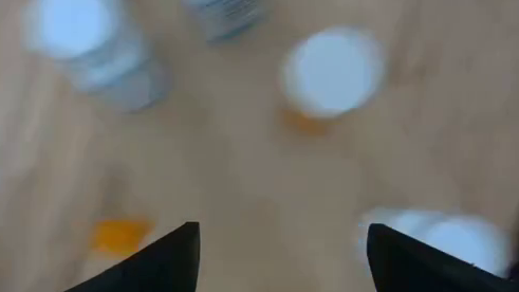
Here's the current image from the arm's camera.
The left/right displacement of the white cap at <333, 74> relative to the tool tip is 2.9 cm to the right.
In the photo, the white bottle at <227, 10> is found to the left of the gripper.
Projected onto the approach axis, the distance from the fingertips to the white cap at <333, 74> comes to 9.3 cm.
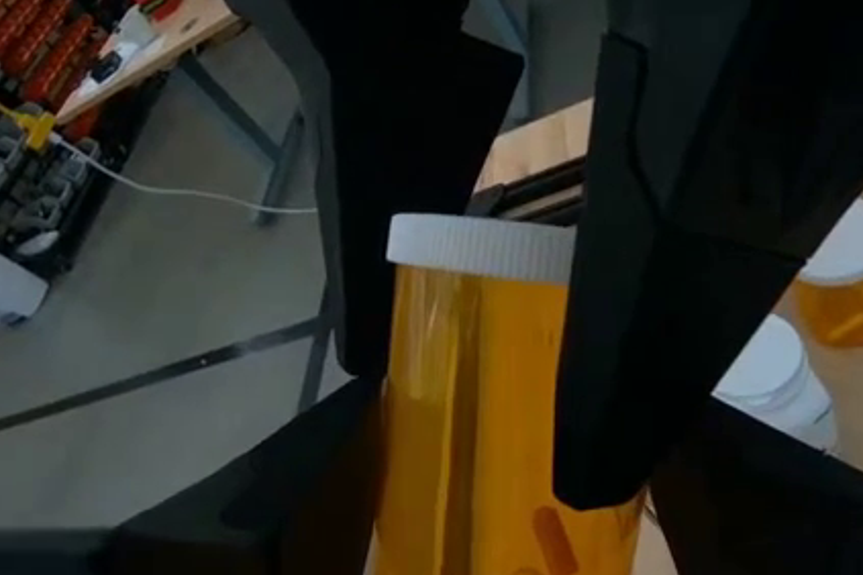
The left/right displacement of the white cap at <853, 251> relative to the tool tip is 15.6 cm to the right.
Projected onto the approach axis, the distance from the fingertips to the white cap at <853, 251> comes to 17.2 cm.
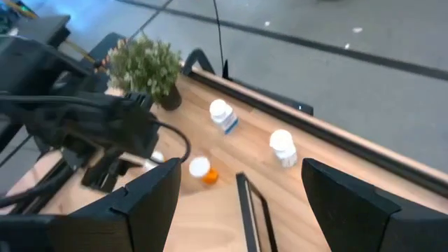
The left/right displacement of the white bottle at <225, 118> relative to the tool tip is 0.5 cm to the left.
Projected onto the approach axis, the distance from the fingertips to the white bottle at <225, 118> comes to 39.6 cm.
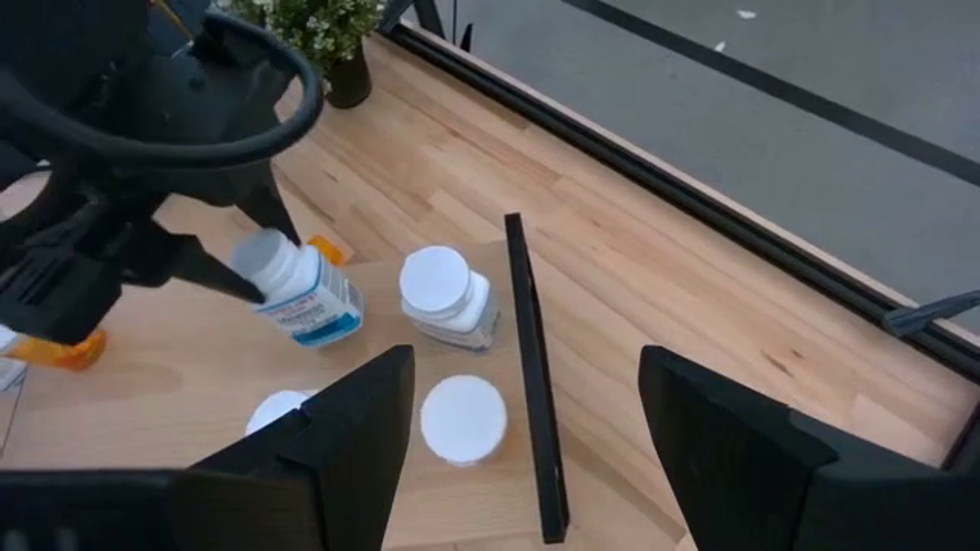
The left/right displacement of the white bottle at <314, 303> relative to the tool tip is 11.7 cm to the left.
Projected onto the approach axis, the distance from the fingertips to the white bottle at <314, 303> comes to 18.6 cm.
